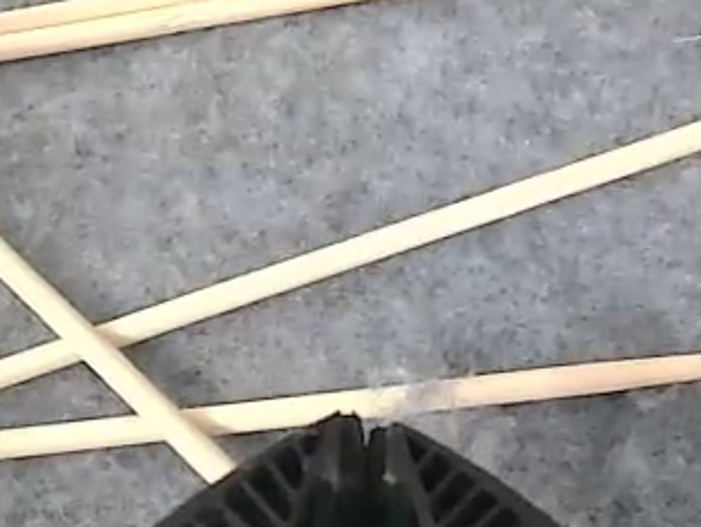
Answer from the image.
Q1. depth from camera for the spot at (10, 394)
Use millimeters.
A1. Approximately 206 mm.

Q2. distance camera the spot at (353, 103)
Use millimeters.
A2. I'd estimate 211 mm.

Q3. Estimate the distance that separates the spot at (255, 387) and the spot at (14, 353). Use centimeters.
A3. It's about 5 cm.

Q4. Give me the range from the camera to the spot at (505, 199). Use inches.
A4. About 8 in from the camera.

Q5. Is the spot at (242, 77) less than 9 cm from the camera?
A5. No

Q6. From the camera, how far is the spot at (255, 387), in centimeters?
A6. It's about 20 cm away.

